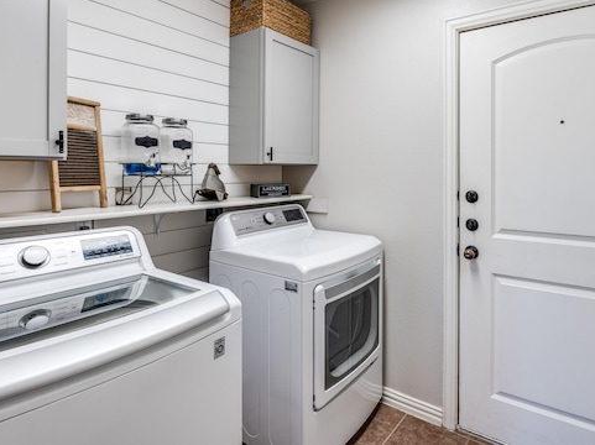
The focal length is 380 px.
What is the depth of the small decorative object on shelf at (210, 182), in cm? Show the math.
Edges: (211, 162), (211, 200)
Real size ≈ 19.2 cm
Apparent size = 200 - 162 = 38 px
Depth = focal length · real size / apparent size = 380 · 19.2 / 38 = 192.0 cm
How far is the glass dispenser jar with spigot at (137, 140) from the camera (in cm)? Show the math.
Edges: (140, 113), (139, 175)
Real size ≈ 29.4 cm
Apparent size = √((140 - 139)² + (175 - 113)²) = 62 px
Depth = focal length · real size / apparent size = 380 · 29.4 / 62 = 180.2 cm
